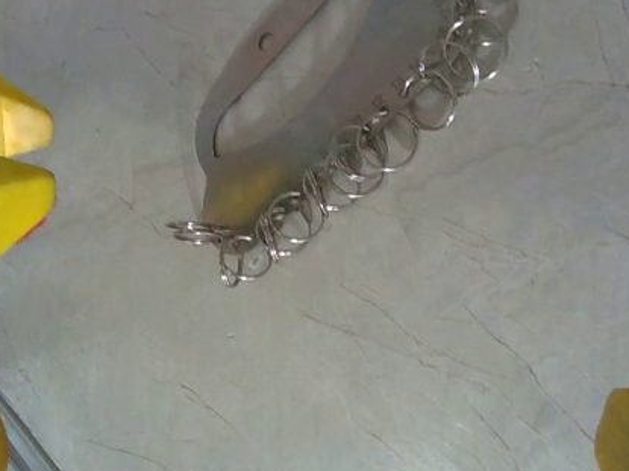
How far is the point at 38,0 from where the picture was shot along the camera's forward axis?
375 mm

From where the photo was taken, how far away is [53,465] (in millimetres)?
331

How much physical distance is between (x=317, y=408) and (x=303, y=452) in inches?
0.75

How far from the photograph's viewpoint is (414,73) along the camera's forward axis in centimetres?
22.2

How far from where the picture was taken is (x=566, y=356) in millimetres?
193

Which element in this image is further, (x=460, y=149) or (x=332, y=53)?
(x=332, y=53)

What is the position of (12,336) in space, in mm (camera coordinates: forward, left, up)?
(362, 186, -63)

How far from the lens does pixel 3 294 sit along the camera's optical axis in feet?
1.219

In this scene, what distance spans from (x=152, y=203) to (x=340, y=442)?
0.491ft

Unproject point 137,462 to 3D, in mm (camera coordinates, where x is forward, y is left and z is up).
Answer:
(295, 87, -112)

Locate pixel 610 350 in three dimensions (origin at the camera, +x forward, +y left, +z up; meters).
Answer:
(0.187, -0.090, -0.035)

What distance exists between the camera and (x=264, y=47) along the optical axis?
268 mm

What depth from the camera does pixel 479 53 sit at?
21.3 centimetres

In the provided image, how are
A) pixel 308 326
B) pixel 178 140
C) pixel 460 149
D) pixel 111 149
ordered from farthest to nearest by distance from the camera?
pixel 111 149
pixel 178 140
pixel 308 326
pixel 460 149

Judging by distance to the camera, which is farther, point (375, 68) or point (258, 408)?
point (258, 408)

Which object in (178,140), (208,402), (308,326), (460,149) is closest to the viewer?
(460,149)

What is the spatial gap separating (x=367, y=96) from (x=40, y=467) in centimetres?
27.8

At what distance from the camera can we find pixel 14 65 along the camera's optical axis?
38.6cm

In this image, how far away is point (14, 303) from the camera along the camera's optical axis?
364mm

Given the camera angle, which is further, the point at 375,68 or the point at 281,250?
the point at 281,250

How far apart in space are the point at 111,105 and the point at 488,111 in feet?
0.693

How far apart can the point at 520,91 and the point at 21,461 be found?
33.6 centimetres

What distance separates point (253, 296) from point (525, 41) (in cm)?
14.8
